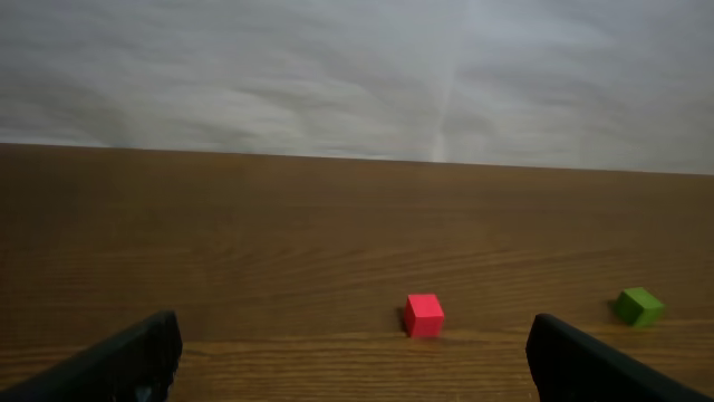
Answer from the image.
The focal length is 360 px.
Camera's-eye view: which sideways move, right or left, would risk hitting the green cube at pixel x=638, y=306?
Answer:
right
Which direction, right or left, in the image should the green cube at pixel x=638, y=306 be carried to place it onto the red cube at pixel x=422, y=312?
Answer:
left
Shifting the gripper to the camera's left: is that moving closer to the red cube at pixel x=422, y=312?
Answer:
no
